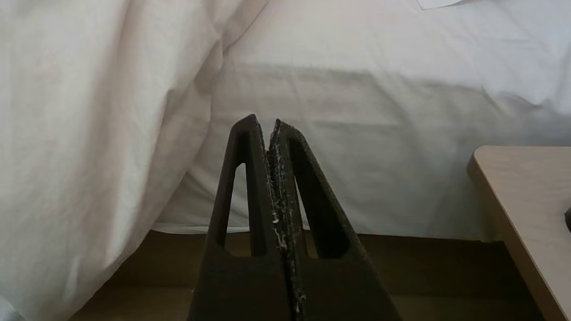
Give me the range from the camera to the side table at pixel column 528, row 225.
1: 12.9 inches
2: 6.9 inches
1
Is the separation between the point at column 18, row 2 and the camera under 5 inches?
1: Yes
2: No
2
I want to know how far the point at column 507, row 47 is from the camera.
1: 16.1 inches
2: 69.8 inches
3: 33.5 inches
1
